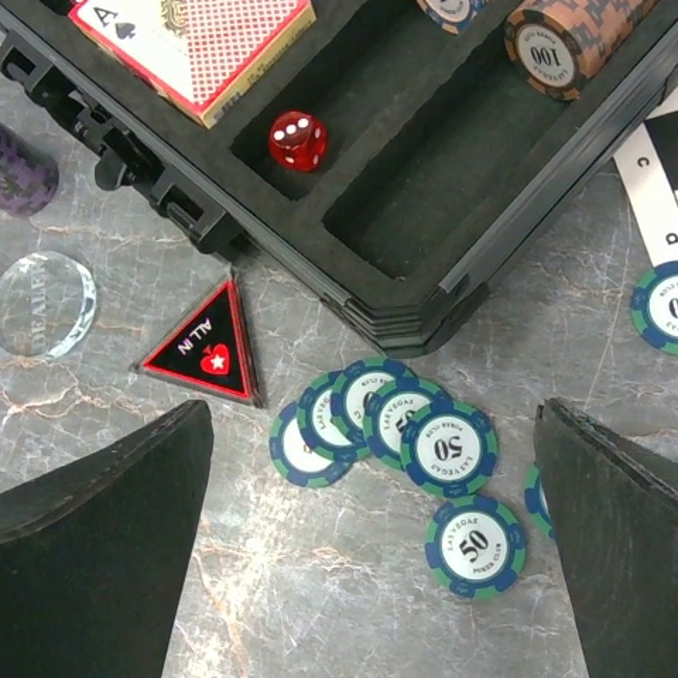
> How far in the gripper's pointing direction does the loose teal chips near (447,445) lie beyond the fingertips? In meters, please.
0.044 m
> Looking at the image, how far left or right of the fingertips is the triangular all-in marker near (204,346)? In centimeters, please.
left: 8.0 cm
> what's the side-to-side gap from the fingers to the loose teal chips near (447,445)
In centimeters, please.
right: 3.0 cm
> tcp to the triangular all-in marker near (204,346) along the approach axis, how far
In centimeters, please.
9.7 cm
